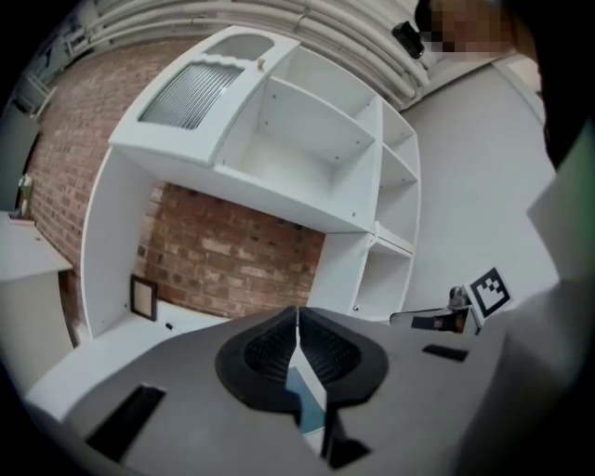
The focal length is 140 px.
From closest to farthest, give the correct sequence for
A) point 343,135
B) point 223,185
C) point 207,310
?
point 223,185 → point 343,135 → point 207,310

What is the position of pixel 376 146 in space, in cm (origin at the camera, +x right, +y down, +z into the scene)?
(26.8, -31.1, 39.4)

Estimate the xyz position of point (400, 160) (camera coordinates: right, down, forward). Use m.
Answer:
(0.399, -0.303, 0.441)

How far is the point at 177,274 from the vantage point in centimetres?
45.6

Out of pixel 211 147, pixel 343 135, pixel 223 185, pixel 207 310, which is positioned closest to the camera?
pixel 211 147

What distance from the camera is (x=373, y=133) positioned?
417mm

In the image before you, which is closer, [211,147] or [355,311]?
[211,147]

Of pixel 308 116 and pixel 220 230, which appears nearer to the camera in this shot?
pixel 308 116

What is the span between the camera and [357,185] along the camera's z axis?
1.458ft

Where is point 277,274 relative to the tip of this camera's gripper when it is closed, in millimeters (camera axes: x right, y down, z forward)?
(-99, 109, 487)

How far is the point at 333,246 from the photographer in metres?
0.511

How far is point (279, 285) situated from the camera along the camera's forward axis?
0.600 m

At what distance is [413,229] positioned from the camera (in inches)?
19.33

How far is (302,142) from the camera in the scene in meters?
0.524

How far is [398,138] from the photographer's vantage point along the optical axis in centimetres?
59.9

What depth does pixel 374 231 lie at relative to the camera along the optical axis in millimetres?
372

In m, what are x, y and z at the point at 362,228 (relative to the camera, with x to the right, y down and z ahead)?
(0.173, -0.025, 0.363)

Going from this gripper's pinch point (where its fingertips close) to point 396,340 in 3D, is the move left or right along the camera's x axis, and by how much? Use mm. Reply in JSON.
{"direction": "right", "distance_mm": 35}

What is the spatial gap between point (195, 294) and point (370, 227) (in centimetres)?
68.6

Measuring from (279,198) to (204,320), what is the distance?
1.679 feet

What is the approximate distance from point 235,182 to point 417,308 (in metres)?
1.027

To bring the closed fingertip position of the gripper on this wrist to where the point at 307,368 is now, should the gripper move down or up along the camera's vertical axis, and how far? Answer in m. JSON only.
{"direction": "down", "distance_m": 0.419}

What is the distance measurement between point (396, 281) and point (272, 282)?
20.51 inches

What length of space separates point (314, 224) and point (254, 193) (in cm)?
24.0

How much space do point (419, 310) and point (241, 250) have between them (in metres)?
0.986

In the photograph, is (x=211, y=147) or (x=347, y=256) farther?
(x=347, y=256)

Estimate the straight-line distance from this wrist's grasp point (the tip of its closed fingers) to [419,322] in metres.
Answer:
0.183
